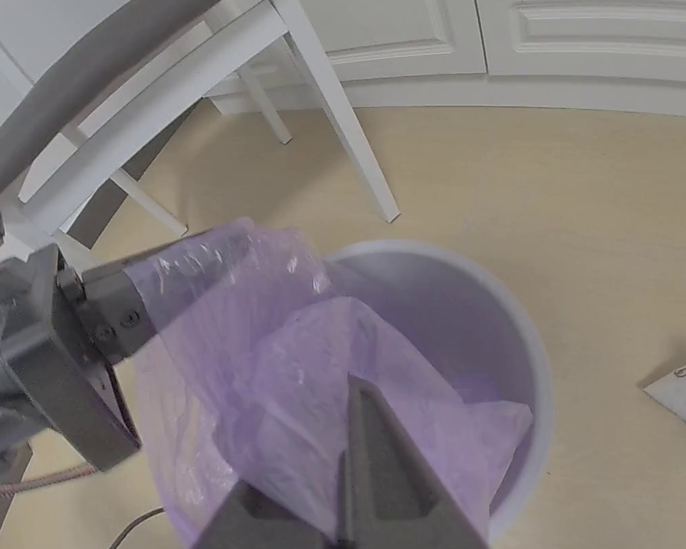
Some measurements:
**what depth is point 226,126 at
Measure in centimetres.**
93.8

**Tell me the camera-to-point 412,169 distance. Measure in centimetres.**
60.6

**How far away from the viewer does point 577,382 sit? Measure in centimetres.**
37.2

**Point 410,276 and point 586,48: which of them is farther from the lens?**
point 586,48

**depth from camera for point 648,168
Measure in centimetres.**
42.4

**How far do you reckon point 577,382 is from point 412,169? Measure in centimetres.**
42.0

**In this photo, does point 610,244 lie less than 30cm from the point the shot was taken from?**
no

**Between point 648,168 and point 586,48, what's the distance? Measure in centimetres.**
20.8

